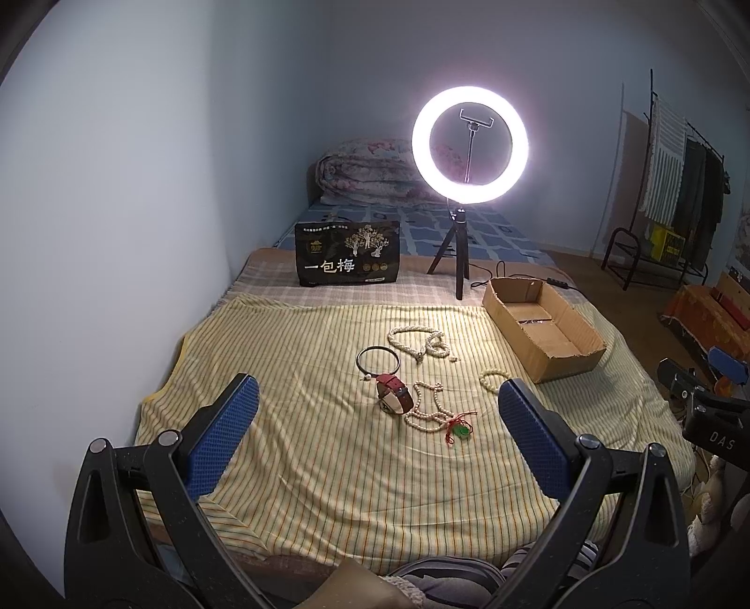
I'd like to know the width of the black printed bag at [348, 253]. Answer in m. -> Around 0.146 meters across.
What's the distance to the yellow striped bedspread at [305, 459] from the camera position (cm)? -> Roughly 30.7 centimeters from the viewpoint.
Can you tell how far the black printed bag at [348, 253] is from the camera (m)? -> Approximately 0.641 meters.
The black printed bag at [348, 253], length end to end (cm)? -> That's around 23.5 centimeters.
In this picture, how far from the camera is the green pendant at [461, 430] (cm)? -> Somewhere near 35.1 centimeters.
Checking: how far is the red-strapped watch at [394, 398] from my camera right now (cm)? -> I'd estimate 35.8 centimeters.
